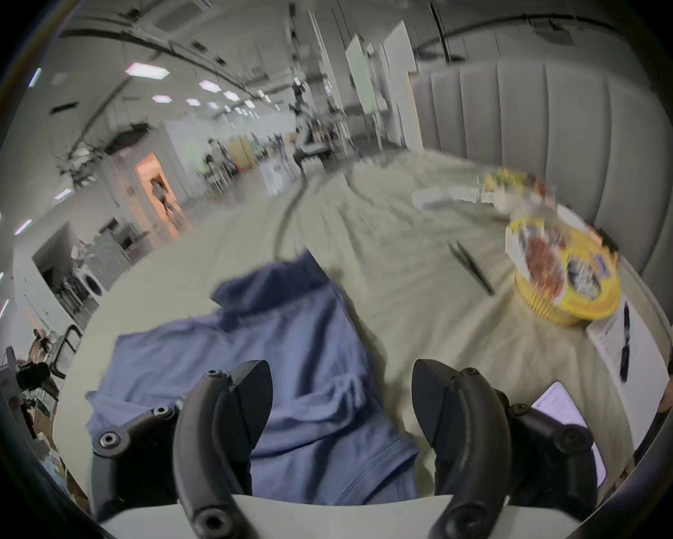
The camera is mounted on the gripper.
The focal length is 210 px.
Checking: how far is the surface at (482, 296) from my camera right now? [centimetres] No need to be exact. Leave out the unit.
22
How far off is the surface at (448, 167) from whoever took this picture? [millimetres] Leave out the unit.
535
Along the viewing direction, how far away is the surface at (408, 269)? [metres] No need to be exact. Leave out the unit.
0.29
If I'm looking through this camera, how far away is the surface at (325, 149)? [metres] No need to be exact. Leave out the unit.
3.31
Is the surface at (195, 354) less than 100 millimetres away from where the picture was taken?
nope
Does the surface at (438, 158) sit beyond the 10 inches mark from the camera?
yep
